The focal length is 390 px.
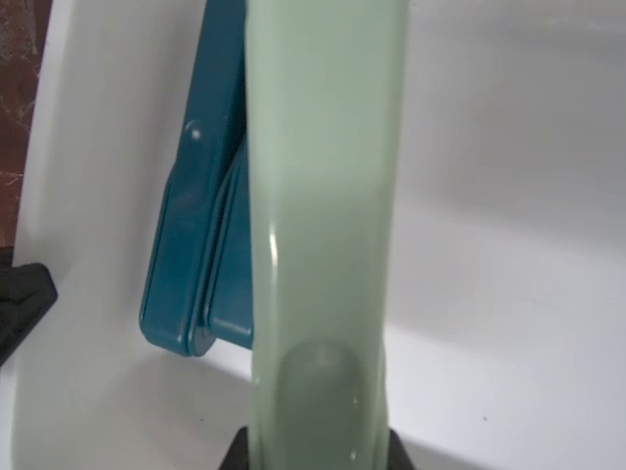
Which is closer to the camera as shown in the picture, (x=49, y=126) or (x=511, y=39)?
(x=49, y=126)

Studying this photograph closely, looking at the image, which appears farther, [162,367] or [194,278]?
[162,367]

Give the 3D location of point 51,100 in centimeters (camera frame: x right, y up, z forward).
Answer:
(-8.5, 4.1, 12.7)

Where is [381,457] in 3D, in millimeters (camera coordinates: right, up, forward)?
(13, -39, 76)

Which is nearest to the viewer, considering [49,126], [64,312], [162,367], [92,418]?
[49,126]

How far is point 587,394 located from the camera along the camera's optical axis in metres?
0.16

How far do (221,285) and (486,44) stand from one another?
0.456 ft

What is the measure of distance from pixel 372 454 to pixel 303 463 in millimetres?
13

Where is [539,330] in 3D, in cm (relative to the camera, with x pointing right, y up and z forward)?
(9.2, -3.6, 16.0)

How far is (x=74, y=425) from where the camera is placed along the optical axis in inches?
6.48

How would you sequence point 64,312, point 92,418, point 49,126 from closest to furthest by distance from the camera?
point 49,126, point 64,312, point 92,418

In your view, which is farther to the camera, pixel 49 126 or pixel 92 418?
pixel 92 418

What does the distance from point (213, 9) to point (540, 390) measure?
0.19 meters

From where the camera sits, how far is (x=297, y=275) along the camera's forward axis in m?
0.06

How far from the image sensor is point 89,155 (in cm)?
14.3

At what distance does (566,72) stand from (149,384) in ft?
0.73

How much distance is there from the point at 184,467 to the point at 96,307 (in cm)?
8.4

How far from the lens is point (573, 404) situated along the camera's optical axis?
16.0cm

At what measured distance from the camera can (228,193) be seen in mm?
155

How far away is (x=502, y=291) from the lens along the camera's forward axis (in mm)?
162

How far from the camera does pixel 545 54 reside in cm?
15.1

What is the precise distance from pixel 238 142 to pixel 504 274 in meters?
0.12

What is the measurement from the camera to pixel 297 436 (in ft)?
0.22
